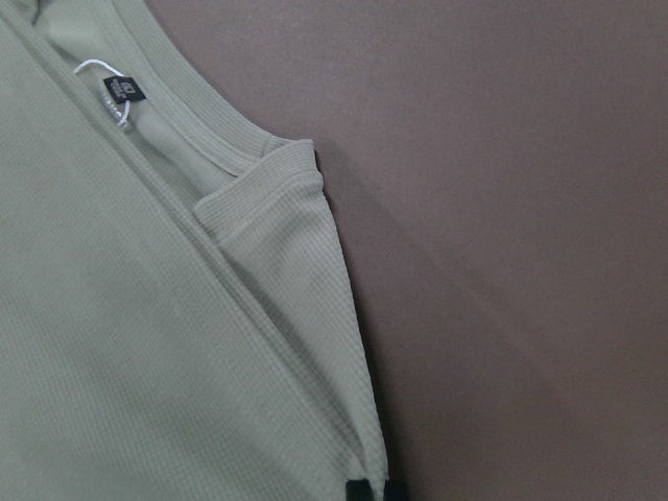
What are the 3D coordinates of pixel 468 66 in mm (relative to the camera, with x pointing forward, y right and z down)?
(209, 58, -79)

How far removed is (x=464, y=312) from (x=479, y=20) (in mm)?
128

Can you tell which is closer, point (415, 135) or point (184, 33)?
point (415, 135)

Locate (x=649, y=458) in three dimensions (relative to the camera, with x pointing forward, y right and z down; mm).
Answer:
(172, 113, 75)

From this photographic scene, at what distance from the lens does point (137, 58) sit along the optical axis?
9.25 inches

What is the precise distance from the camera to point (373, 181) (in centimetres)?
20.7

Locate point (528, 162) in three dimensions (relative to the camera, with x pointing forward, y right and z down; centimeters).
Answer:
(19.8, 7.9, -3.6)

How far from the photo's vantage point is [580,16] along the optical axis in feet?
0.672

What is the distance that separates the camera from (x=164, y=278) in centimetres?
21.8

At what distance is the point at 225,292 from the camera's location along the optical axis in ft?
0.697

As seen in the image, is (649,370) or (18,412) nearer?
(649,370)

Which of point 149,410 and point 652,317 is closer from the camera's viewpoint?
point 652,317

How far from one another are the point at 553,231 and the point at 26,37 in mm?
268

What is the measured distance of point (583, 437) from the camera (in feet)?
0.581

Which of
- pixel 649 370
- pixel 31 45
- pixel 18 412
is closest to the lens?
pixel 649 370

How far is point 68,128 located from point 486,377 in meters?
0.225

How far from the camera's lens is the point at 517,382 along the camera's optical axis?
18.4 cm

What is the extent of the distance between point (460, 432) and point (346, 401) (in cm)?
4.5

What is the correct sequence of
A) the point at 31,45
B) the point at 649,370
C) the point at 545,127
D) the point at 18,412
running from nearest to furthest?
the point at 649,370 < the point at 545,127 < the point at 18,412 < the point at 31,45

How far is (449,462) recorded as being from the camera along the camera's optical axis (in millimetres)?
182

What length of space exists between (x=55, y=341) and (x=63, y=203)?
67mm

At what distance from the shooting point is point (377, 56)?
8.54 inches
